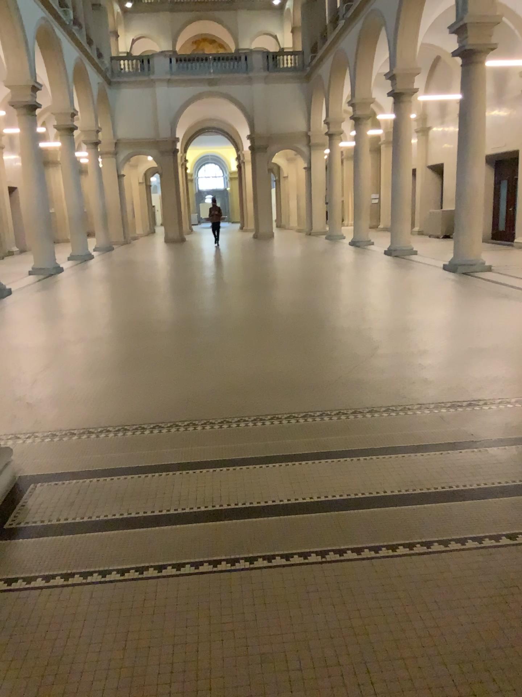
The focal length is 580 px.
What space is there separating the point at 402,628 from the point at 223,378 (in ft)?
10.1

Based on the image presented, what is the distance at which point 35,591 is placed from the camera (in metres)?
2.41

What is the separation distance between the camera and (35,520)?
2957 mm

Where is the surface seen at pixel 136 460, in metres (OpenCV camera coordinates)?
(-0.78, 0.75, 3.62)

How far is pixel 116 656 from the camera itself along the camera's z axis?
203 centimetres

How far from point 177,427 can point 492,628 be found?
8.27 ft

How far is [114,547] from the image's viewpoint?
268cm

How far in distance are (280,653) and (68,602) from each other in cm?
90

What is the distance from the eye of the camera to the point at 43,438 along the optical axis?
403cm

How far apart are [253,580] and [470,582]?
2.89 feet

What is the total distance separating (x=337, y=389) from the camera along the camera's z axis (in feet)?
15.2

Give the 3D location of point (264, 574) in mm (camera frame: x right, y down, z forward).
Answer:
(16, 978, 2422)

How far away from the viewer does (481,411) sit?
163 inches

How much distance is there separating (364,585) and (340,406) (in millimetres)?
2076

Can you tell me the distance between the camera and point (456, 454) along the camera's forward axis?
3494 millimetres

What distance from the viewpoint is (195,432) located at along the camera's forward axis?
13.2 feet

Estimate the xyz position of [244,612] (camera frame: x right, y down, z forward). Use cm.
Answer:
(-6, 105, 223)
